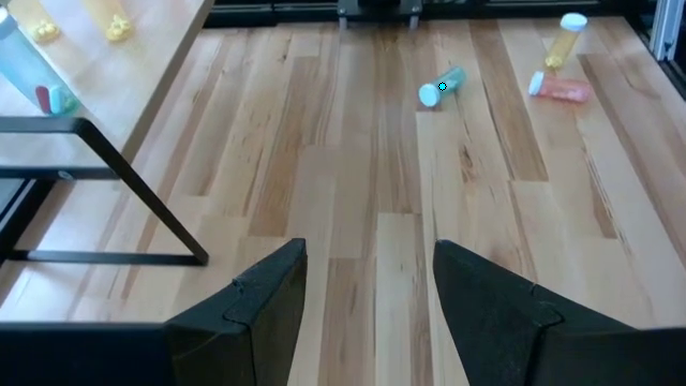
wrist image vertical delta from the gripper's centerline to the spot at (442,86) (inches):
1.5 up
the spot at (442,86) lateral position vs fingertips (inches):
4.1 to the right
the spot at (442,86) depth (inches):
16.1
